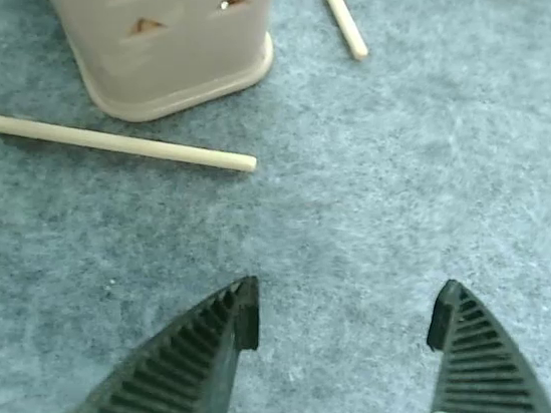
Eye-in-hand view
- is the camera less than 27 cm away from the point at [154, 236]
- Yes.
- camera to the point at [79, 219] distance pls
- Approx. 0.162 m.
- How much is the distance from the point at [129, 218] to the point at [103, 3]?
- Approx. 0.072 m.
